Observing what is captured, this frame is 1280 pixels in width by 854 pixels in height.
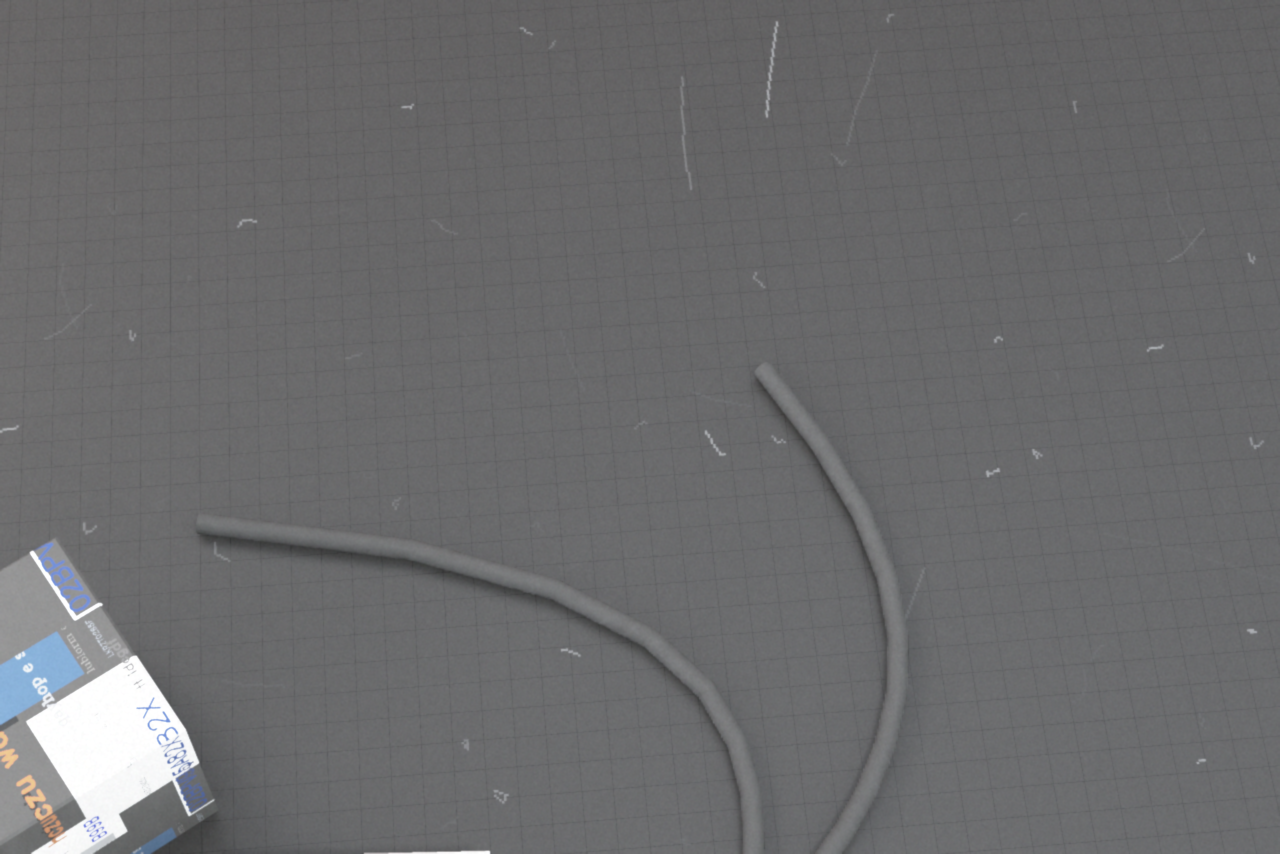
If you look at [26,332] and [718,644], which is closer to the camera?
[718,644]

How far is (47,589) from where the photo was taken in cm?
67.4

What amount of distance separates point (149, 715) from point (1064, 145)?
366mm

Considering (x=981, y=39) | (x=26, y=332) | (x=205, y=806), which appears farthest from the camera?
(x=981, y=39)

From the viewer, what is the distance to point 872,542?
750mm

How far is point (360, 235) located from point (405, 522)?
4.19 inches

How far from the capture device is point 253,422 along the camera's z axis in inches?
30.45

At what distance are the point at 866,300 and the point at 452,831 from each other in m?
0.221

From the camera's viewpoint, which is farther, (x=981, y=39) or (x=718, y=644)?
(x=981, y=39)

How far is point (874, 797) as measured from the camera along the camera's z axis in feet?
2.341

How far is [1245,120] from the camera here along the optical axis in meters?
0.834

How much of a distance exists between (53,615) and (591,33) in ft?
0.967

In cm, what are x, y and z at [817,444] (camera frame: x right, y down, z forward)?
(5.5, 0.5, 76.6)

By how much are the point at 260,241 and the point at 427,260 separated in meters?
0.055

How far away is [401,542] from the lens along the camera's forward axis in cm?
74.7

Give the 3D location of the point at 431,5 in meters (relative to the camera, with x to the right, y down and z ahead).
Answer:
(-0.072, -0.146, 0.852)

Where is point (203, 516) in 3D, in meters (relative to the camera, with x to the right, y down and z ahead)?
(-0.133, 0.027, 0.751)

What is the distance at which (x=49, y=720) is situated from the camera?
0.656m

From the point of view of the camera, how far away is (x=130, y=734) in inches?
25.75

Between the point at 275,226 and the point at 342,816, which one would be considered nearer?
the point at 342,816

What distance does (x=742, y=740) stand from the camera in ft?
2.359

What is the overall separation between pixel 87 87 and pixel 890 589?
0.323m

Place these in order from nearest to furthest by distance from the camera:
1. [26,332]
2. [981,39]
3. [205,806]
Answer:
[205,806]
[26,332]
[981,39]
